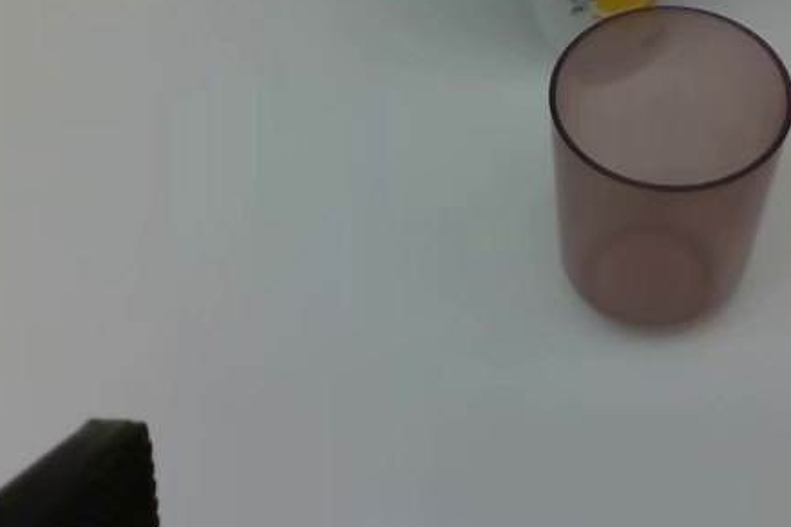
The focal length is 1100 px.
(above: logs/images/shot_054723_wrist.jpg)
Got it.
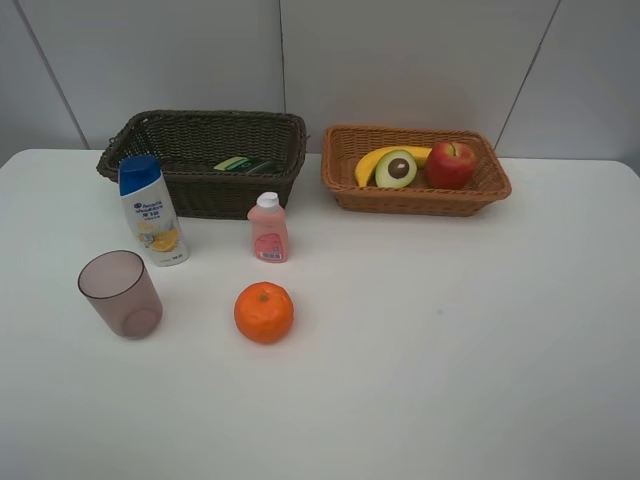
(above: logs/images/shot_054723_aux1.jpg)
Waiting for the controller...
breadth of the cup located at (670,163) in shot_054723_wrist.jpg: 6.7 cm.
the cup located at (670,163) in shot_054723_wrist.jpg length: 11.0 cm.
